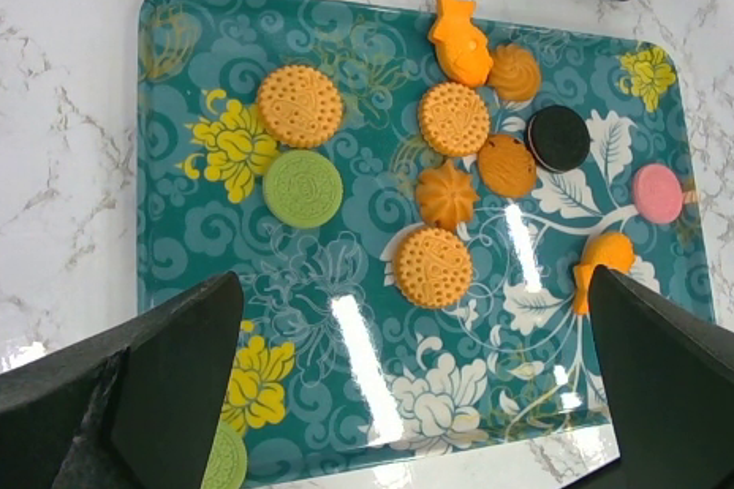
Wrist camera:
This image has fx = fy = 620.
Input: In the horizontal range covered by the green cookie at (302, 187) and the pink cookie at (657, 195), is the pink cookie at (657, 195) at the left or right end?
Output: Right
Input: Were the wrist camera rolled upside down about its lens axis, would the pink cookie at (657, 195) show up to the right or left of the green cookie at (302, 187)?
Output: Left
